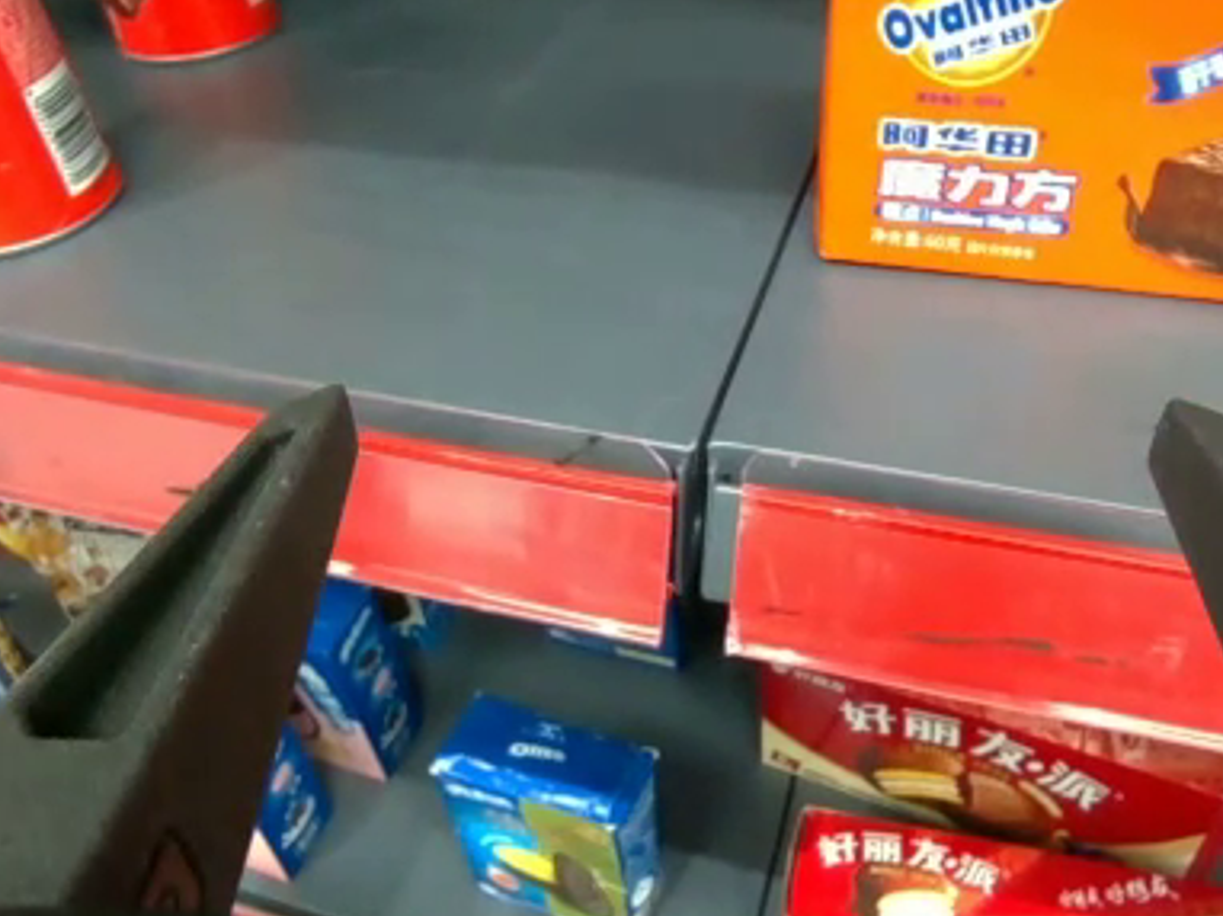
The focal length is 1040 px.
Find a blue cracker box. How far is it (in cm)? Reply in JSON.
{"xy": [545, 783], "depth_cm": 49.8}
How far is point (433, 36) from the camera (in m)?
0.44
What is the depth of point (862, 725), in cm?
58.3
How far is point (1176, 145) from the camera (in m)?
0.25
